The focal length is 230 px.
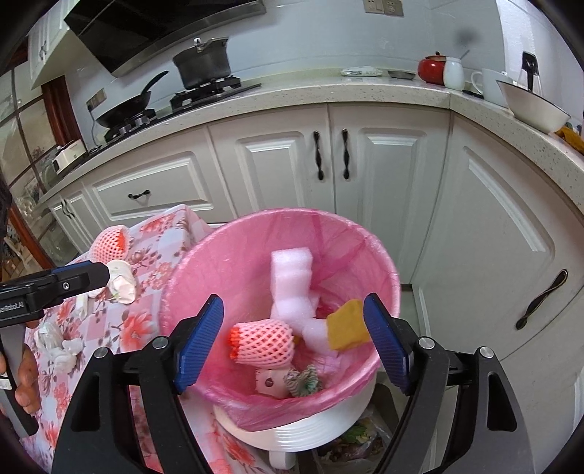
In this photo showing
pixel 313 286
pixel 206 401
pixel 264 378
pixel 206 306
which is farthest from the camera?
pixel 313 286

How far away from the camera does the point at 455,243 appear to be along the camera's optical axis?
446 mm

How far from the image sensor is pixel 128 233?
0.392 metres

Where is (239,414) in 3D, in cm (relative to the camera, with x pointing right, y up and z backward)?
(-3.7, -11.8, -11.6)

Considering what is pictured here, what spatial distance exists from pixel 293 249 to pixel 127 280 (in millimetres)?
276

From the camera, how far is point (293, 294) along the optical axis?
1.054ft

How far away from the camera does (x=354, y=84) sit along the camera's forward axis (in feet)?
1.159

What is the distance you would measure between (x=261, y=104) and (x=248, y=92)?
166 millimetres

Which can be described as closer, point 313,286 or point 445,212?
point 313,286

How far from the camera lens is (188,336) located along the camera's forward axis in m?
0.077

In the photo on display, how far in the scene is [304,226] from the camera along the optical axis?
0.961ft

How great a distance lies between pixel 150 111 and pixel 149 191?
478 mm

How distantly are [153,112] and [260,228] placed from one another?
3.189ft

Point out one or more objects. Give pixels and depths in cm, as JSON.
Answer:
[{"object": "netted fruit sleeve", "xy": [263, 341], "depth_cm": 26.7}, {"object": "pink-lined bin", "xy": [383, 263], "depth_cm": 20.4}, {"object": "yellow sponge", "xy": [347, 325], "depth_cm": 24.0}]

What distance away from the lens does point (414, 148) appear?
1.473 feet

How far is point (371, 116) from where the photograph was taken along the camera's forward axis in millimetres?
417

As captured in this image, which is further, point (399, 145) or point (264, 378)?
point (399, 145)

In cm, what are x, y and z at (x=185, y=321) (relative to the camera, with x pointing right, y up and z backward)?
(-4.8, -3.6, -8.7)
